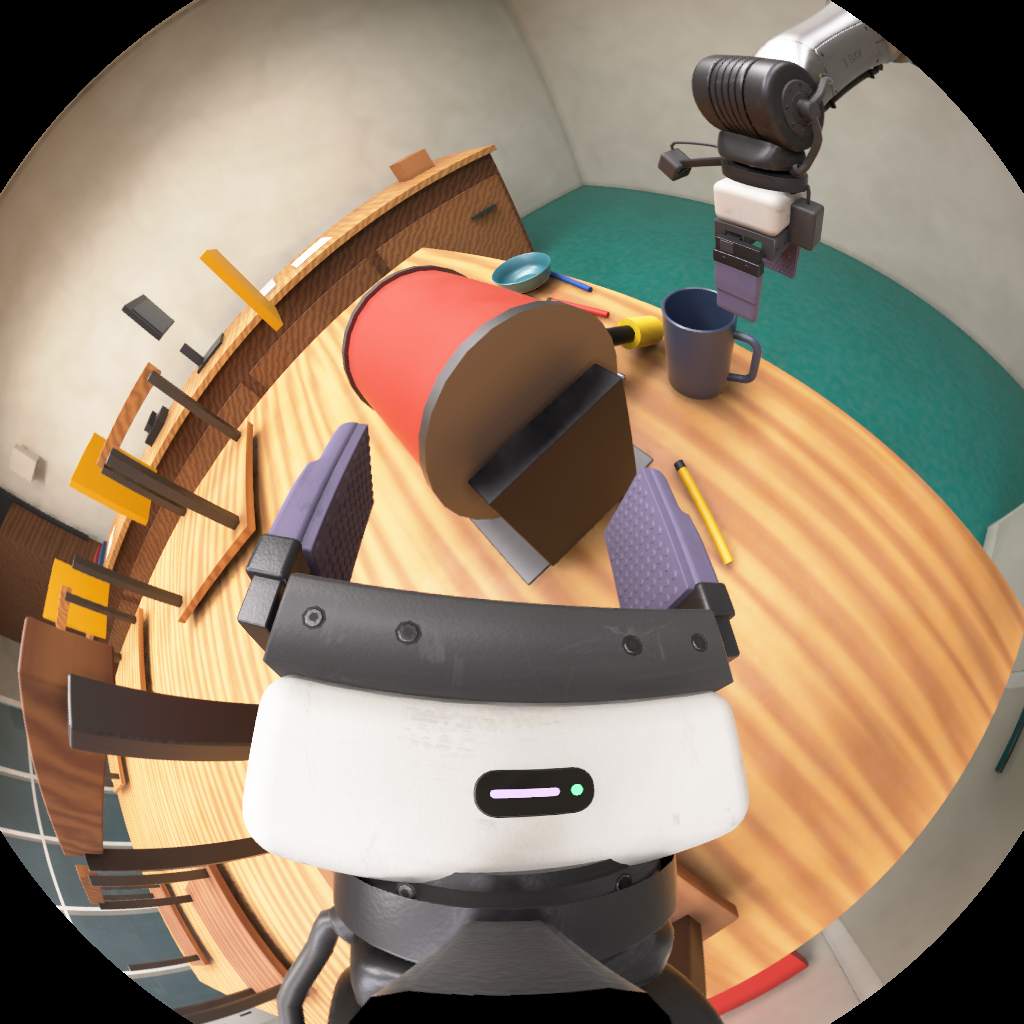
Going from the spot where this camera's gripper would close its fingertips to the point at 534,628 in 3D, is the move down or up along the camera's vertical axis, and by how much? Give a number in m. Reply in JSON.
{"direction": "down", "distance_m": 0.032}

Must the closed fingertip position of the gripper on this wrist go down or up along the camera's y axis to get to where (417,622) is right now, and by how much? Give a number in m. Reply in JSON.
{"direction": "down", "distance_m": 0.030}

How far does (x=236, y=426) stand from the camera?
152.4 cm

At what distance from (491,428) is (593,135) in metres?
3.618

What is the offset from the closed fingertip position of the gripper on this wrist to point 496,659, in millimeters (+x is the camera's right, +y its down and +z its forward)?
(1, 36, -71)

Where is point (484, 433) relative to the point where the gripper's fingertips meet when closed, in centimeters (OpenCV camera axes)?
(-1.5, -4.4, 11.7)

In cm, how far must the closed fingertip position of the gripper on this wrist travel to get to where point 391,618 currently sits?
7.8

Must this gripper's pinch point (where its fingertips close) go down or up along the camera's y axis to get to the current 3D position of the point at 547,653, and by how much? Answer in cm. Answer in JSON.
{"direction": "down", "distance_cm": 3.6}

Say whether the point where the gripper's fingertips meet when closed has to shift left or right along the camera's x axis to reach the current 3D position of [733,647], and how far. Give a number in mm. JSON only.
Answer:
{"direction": "right", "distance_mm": 62}

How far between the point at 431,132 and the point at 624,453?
3.033 metres

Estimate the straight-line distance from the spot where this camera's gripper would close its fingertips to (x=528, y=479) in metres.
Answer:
0.133

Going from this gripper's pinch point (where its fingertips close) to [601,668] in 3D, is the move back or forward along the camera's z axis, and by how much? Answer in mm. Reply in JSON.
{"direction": "back", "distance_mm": 69}

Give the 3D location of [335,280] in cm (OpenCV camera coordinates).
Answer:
(-88.3, -115.8, 141.2)

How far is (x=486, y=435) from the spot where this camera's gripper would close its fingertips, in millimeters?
128

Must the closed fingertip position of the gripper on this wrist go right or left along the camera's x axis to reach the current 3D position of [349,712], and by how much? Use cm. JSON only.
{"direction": "left", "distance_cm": 2.2}

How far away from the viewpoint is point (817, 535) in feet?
0.985

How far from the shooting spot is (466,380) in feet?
0.685

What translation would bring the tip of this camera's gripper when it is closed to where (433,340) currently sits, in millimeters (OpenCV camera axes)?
(-49, -106, 93)

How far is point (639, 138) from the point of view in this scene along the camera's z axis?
1625 mm

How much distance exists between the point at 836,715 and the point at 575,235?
2857 mm
